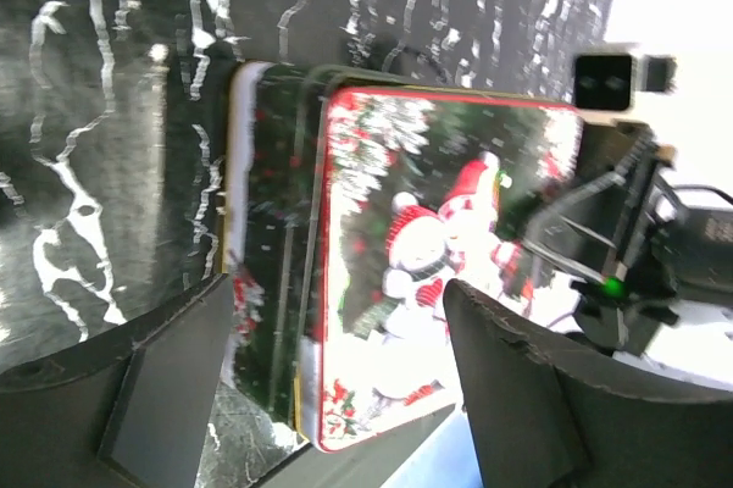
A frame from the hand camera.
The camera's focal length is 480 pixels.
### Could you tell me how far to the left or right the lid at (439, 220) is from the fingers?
right: 0.047 meters

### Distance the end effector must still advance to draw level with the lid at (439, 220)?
roughly 0.067 meters

